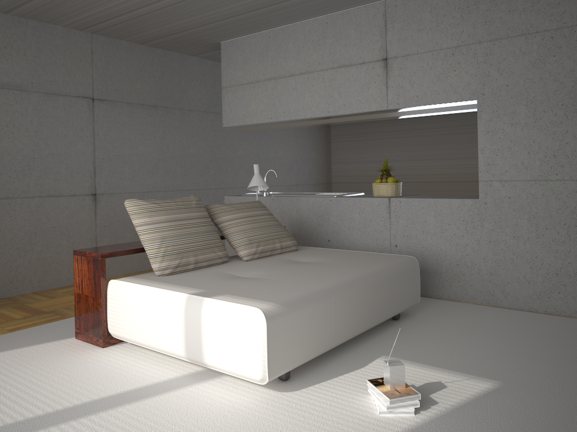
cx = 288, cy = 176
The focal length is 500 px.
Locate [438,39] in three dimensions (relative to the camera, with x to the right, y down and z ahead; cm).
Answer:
(150, -138, 499)

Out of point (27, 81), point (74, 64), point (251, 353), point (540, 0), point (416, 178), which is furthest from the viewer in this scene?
point (416, 178)

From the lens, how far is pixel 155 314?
3.40m

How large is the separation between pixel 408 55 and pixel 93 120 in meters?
3.94

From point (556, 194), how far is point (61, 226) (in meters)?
5.35

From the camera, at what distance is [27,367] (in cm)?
342

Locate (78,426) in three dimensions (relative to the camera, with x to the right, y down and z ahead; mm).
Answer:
(-1090, 1300, 2587)

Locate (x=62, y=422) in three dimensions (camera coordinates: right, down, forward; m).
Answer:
(-1.19, 1.30, 2.63)

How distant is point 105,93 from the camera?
6473 mm

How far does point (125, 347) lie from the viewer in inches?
149

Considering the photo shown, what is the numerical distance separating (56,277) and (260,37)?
3.88 m

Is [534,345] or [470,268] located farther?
[470,268]

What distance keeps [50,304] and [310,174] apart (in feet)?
19.2

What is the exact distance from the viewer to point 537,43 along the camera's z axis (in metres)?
4.43

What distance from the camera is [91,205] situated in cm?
629

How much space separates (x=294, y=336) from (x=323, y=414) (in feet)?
1.65

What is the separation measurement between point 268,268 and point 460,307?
193 centimetres

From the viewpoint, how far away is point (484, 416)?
2595mm

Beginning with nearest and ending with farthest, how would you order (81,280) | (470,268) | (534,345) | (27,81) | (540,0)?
(534,345)
(81,280)
(540,0)
(470,268)
(27,81)

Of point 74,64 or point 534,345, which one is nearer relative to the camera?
point 534,345

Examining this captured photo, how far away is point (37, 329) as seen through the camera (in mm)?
4288

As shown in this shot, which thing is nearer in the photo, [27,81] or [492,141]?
[492,141]

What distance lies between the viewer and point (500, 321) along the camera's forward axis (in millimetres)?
4220
